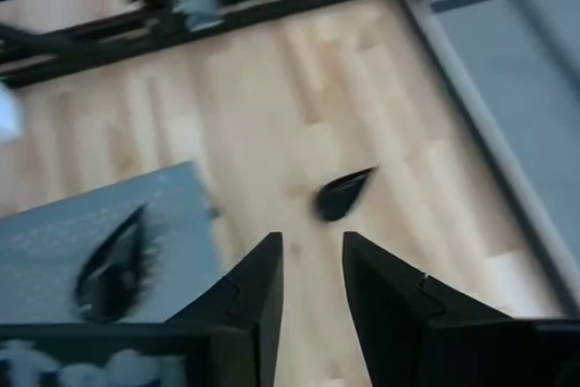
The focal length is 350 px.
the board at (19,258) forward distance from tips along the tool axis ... 15.8 cm.
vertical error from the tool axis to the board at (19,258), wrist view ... Down: 10.1 cm.
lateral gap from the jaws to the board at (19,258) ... Left: 23.8 cm.
